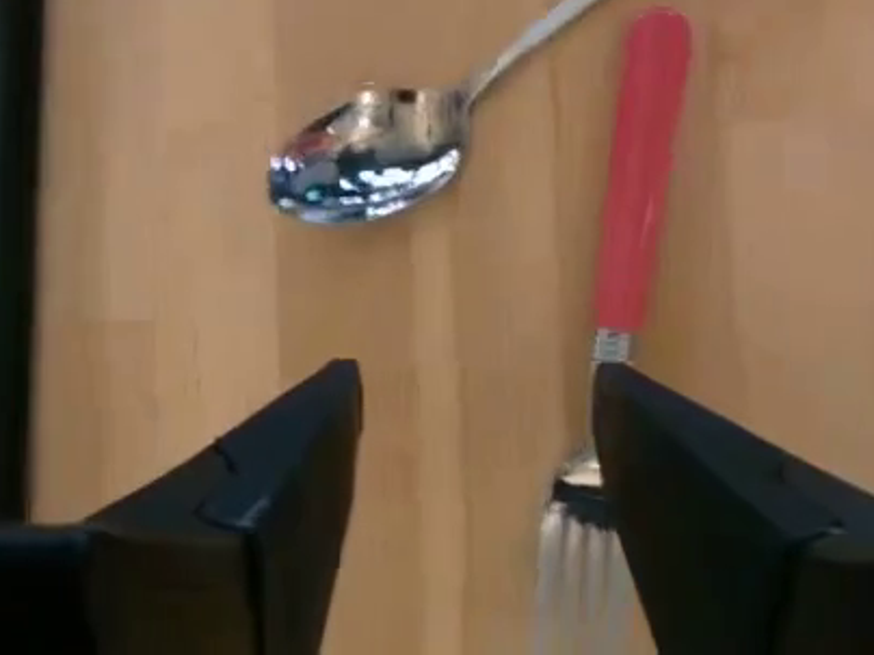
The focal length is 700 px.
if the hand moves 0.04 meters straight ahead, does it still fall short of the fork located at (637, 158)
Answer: Yes.
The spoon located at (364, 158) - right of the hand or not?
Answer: No.
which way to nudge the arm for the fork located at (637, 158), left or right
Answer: Right.
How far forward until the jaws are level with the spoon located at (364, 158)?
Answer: 4.6 inches.
